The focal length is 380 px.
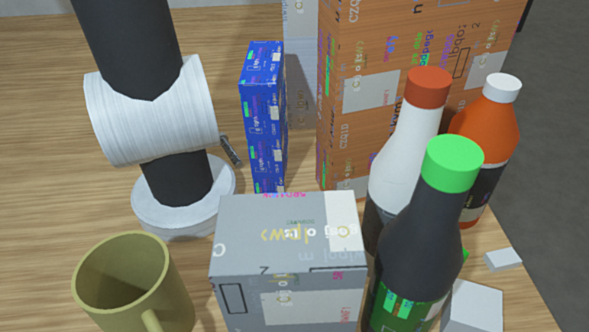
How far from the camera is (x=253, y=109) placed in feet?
1.319

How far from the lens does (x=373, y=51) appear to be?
0.335 metres

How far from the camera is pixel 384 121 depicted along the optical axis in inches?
15.62

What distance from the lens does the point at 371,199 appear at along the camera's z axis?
1.100 ft

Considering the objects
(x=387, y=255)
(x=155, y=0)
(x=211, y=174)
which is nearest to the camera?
(x=387, y=255)

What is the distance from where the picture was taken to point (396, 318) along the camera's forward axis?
0.290 m

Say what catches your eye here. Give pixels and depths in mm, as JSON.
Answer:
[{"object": "cube", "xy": [472, 316], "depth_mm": 329}, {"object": "block", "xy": [502, 259], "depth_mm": 402}, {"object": "bottle", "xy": [420, 251], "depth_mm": 239}, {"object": "bolt", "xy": [230, 151], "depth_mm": 538}]

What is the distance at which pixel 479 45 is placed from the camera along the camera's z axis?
0.363m

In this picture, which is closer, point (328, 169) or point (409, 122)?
point (409, 122)

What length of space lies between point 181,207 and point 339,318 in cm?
24.0

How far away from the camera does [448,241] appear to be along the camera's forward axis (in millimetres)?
235

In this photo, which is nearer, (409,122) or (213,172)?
(409,122)

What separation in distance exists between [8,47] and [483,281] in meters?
0.969

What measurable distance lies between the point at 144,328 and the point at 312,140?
0.345 m

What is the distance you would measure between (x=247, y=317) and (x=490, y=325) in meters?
0.213

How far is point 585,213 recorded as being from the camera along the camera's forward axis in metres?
1.460

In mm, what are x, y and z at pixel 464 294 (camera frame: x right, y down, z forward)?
(156, 117, 344)

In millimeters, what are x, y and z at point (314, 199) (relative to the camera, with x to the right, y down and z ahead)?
(14, 23, 266)
